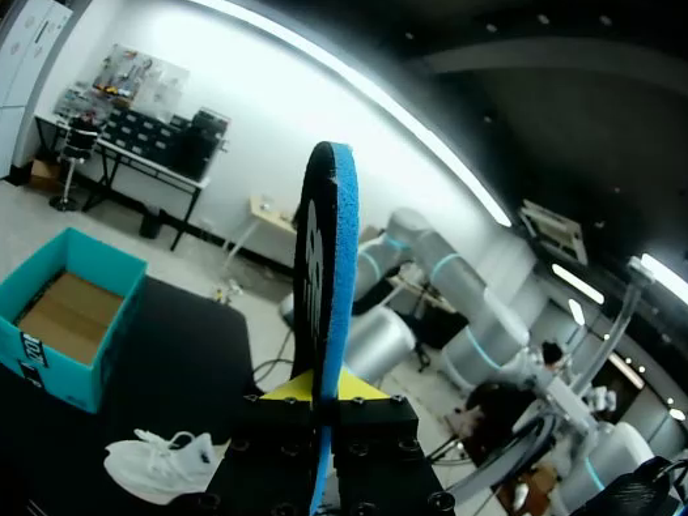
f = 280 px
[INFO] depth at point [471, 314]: 50.5 centimeters
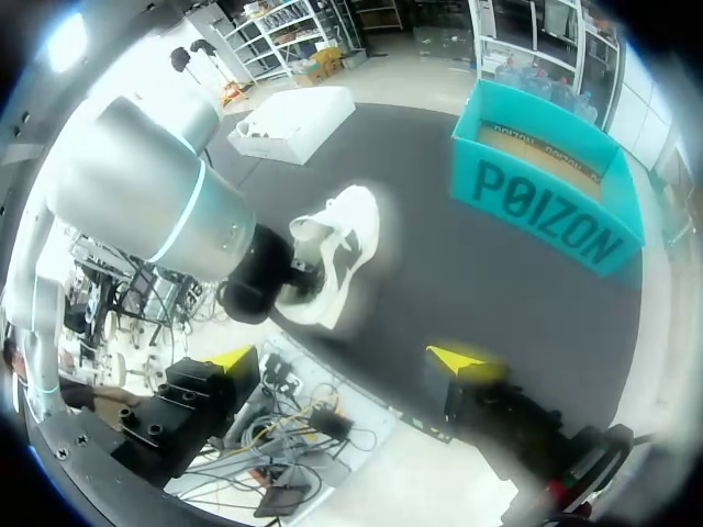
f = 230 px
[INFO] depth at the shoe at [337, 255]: 35.3 centimeters
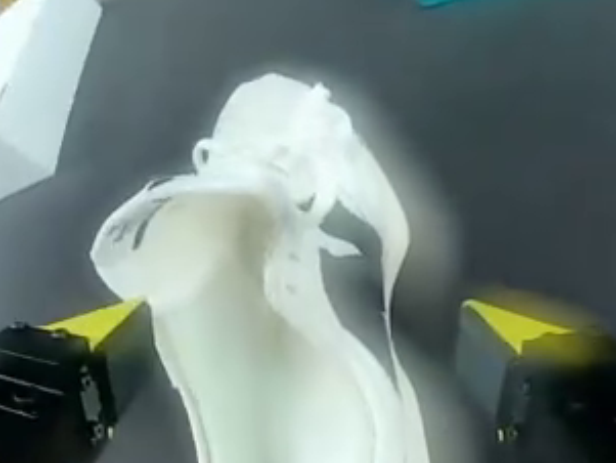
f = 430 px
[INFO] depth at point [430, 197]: 25.6 centimeters
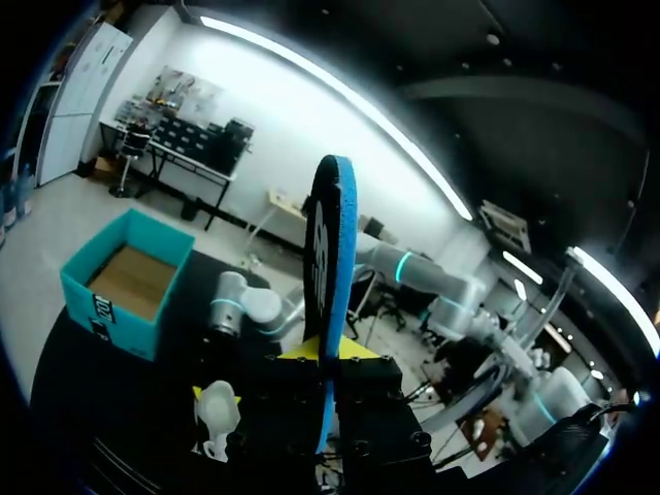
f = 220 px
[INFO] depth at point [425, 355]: 310.3 centimeters
